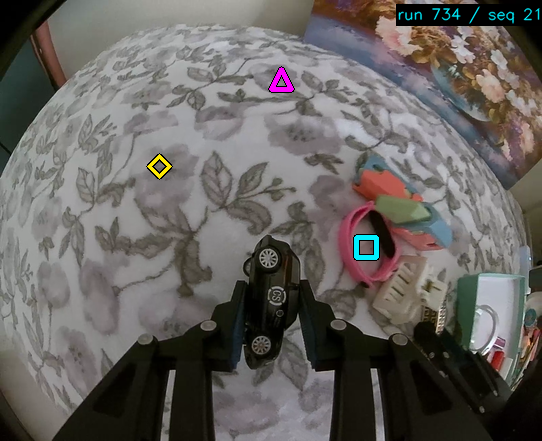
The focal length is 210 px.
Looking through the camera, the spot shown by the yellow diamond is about 156mm away.
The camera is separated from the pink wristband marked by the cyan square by 158mm.
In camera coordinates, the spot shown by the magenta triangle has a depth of 206mm.
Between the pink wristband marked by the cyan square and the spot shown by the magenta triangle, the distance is 217mm.
